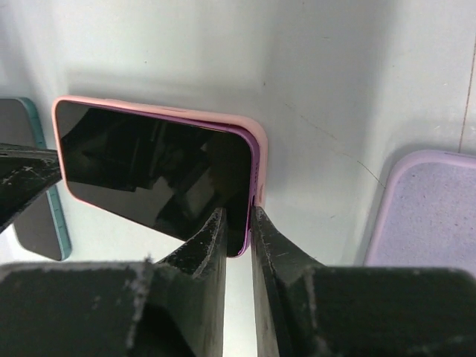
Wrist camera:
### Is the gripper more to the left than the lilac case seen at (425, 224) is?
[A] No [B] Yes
[B]

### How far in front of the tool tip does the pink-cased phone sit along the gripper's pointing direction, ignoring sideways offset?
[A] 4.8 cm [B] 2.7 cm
[B]

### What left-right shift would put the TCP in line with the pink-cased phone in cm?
right by 0.2 cm

